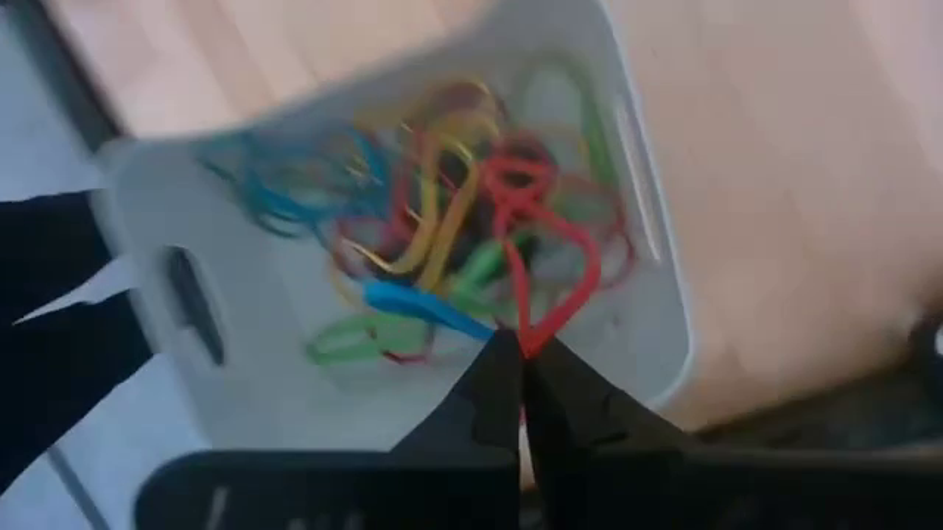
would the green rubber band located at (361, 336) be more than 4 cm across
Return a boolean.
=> false
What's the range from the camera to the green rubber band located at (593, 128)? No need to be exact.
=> 21 cm
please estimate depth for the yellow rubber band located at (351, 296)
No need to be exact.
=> 26 cm
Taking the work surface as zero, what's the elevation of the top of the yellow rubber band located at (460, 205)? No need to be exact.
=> 5 cm
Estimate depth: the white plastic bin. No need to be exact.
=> 25 cm
